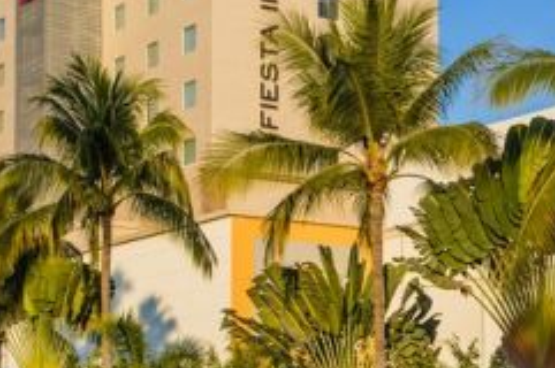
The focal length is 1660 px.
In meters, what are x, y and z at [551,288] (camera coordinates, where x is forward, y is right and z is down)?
(31.37, 5.22, 2.00)

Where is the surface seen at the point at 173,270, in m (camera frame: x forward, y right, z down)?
(62.60, -3.89, 3.24)

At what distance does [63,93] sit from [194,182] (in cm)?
2418

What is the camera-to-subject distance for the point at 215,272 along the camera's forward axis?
60968 millimetres

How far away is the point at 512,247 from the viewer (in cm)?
3181

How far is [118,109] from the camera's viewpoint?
133ft

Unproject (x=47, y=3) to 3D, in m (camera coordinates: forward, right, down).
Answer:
(74.48, -10.30, -8.10)

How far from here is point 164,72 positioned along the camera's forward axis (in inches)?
2748

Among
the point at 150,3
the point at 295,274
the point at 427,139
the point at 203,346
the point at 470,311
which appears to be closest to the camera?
the point at 427,139

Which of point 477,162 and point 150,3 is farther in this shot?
point 150,3

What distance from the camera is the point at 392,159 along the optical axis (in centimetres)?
3237

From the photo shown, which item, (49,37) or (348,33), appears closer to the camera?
(348,33)

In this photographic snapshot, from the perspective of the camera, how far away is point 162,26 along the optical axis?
7052 centimetres

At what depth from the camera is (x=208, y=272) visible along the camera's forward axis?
41458 millimetres

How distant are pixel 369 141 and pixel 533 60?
5684 mm

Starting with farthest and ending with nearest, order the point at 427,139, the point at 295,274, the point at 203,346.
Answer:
the point at 203,346 > the point at 295,274 > the point at 427,139

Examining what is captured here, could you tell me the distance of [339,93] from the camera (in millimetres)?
31681

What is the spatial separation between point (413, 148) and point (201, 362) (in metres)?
18.3

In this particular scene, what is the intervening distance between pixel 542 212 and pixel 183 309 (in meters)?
35.4

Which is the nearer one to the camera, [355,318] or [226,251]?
[355,318]

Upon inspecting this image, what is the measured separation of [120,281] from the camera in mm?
66255

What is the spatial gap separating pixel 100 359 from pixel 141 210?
16.4 ft

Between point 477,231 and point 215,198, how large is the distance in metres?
5.30
